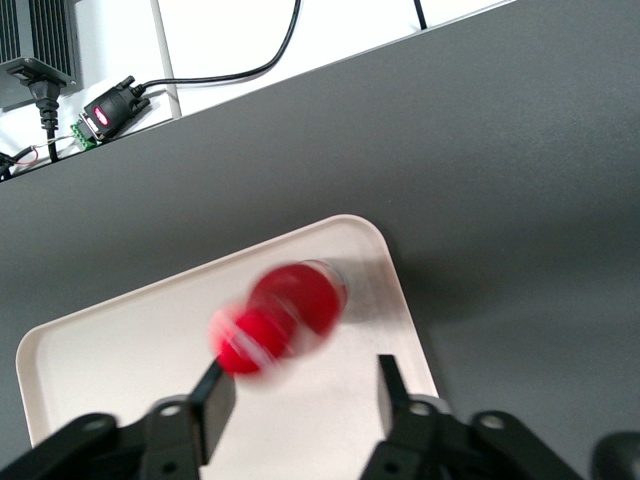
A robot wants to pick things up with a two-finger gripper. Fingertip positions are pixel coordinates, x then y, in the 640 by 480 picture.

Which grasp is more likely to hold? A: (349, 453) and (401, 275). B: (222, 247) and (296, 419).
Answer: B

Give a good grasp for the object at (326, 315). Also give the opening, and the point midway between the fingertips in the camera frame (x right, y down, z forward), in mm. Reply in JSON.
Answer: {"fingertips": [[199, 340], [355, 289]], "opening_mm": 67, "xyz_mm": [-20, 29, 149]}

